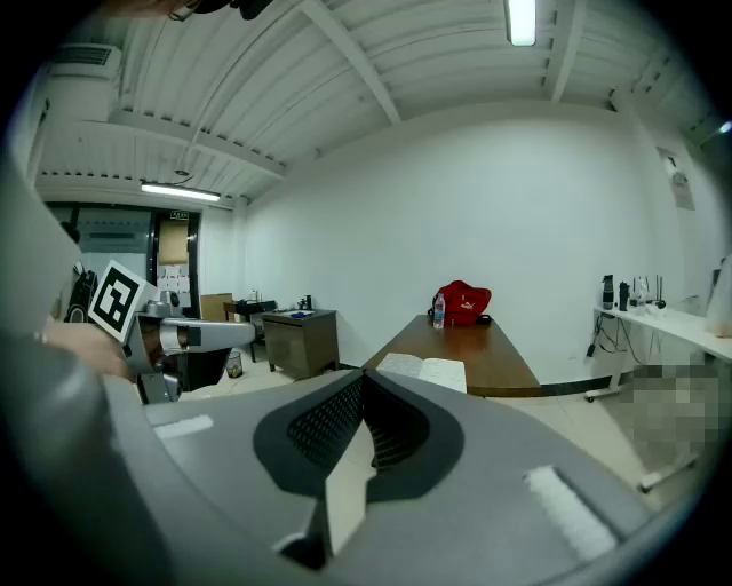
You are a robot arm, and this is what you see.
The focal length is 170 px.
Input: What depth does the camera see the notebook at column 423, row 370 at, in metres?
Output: 0.53
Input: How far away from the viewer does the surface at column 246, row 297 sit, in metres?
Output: 2.82
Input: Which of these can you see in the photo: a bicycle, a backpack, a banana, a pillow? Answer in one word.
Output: Backpack
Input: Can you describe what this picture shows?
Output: A wide-angle view from a gripper shows a white-walled room with an open book and a red bag on a brown table, plus other desks around the room.
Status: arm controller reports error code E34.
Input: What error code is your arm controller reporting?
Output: Error code E34
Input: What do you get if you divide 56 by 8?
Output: Dividing 56 by 8 gives 7.
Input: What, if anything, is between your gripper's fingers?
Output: A thin, pale, flat piece
